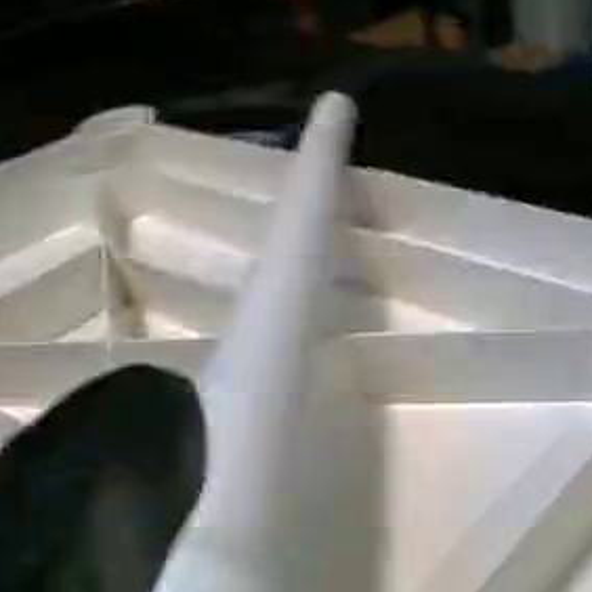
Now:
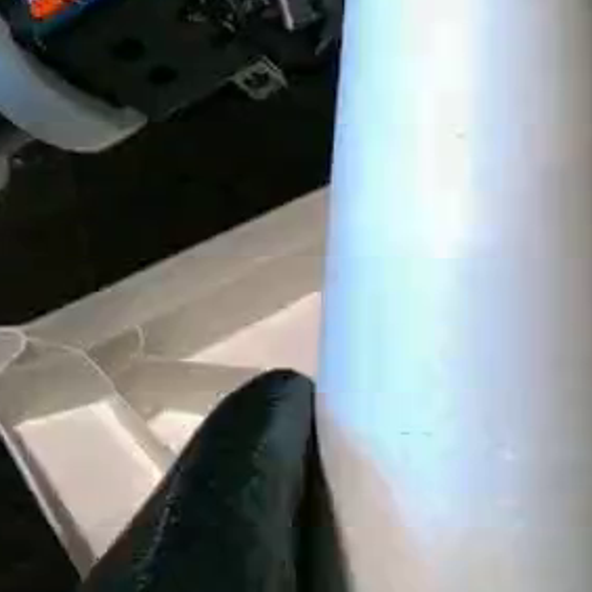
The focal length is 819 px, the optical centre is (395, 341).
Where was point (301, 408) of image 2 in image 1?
on the gripper
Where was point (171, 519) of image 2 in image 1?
on the gripper
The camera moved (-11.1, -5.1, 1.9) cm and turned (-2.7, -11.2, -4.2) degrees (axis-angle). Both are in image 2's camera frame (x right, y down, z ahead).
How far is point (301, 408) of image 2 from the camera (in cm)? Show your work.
Match in image 1: it moves with the camera, so can't triangulate
Estimated depth: about 9.4 cm
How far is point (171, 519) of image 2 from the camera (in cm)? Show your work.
Match in image 1: it moves with the camera, so can't triangulate
Estimated depth: about 7.5 cm
